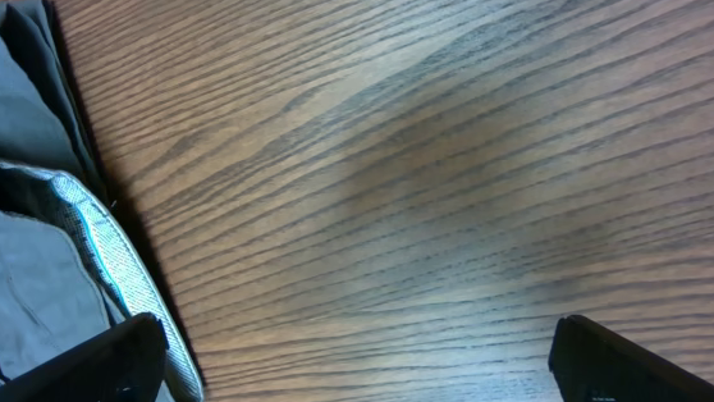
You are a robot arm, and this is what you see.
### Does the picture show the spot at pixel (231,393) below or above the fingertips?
below

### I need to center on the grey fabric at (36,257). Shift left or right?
left

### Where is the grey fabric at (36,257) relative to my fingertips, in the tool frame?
left 20.1 centimetres / down 7.7 centimetres / forward 14.0 centimetres

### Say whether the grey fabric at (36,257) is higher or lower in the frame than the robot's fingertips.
higher

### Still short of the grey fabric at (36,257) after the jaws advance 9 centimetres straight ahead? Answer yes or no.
yes

